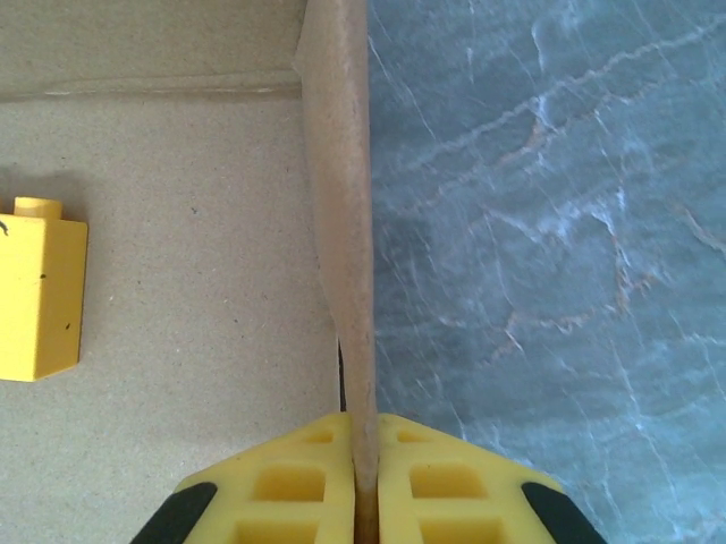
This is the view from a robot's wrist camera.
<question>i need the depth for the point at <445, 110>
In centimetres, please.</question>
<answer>11.6 centimetres.</answer>
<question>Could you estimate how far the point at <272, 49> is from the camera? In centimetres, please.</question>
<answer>11.2 centimetres.</answer>
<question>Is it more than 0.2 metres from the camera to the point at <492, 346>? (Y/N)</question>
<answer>N.</answer>
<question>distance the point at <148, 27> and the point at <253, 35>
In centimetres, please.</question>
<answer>2.8 centimetres.</answer>
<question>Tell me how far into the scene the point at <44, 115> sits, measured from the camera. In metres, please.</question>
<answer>0.116 metres.</answer>
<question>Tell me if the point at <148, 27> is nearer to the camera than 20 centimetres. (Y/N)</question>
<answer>Y.</answer>
